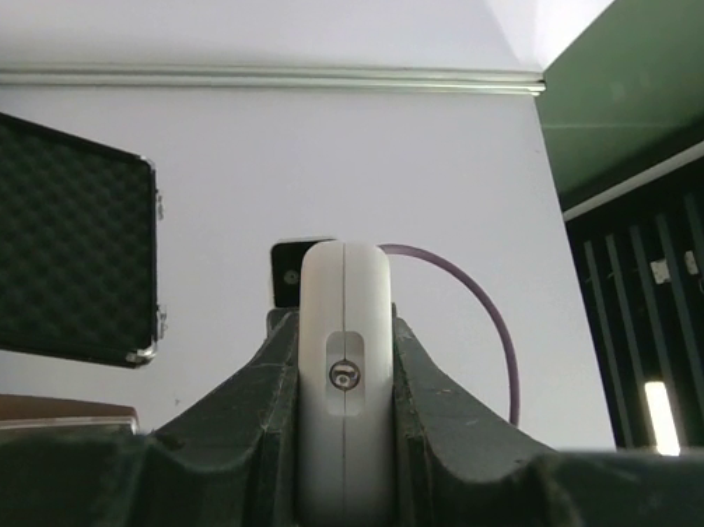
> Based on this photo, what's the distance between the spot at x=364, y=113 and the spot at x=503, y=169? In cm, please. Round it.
I get 27 cm.
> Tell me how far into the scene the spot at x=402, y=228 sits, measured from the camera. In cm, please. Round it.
Depth: 102 cm.
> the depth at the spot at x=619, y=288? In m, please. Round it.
2.60 m, roughly.
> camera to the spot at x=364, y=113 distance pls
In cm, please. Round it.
Somewhere near 105 cm.
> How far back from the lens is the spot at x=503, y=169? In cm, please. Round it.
That's 109 cm.
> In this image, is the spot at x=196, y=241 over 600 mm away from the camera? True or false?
true
